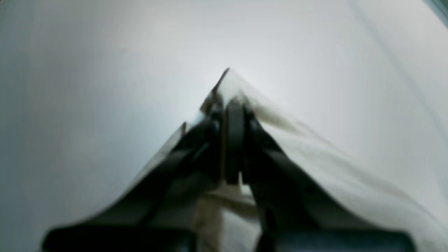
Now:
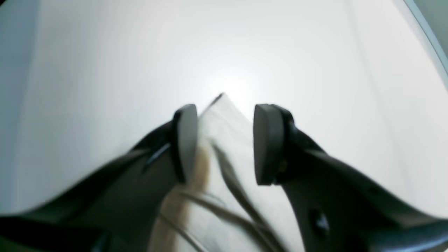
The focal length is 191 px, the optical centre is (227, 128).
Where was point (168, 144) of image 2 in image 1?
on the gripper
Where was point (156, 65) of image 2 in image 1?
[104, 63]
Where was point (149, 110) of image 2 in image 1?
[99, 115]
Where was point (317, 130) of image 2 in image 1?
[323, 104]
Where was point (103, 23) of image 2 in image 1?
[37, 30]
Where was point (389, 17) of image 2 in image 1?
out of view
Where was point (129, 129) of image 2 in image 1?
[75, 142]
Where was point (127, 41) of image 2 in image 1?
[67, 42]
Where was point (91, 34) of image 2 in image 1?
[24, 43]
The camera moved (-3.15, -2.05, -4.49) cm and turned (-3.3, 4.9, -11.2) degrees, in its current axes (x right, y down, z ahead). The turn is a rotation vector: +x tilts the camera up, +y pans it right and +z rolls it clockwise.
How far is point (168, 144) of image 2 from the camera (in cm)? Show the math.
In image 1: it moves with the camera, so can't triangulate
Depth by eye ≈ 8.2 cm
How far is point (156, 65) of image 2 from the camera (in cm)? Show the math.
In image 1: (104, 63)
Lens distortion: small
Corrected for the turn = (104, 63) rotated by (3.3, -4.9, 11.2) degrees = (94, 20)
Shift in x = 94 - 156 = -62 px
Pixels from centre = 94 - 227 = -133 px
Depth = (focal length * move right - pixels from centre * move ahead) / shift = (191 * (-3.15) - (-133) * (-4.49)) / (-62) = (-601.65 - 597.17) / (-62) = -1198.82 / (-62) = 19.3 cm
